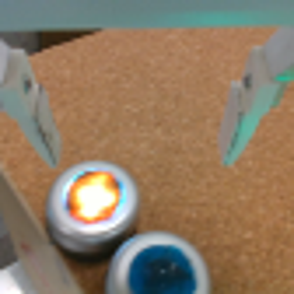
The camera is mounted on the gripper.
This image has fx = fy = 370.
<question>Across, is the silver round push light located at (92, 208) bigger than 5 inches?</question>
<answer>no</answer>
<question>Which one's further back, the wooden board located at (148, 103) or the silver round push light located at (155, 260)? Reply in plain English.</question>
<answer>The wooden board, it's more distant.</answer>
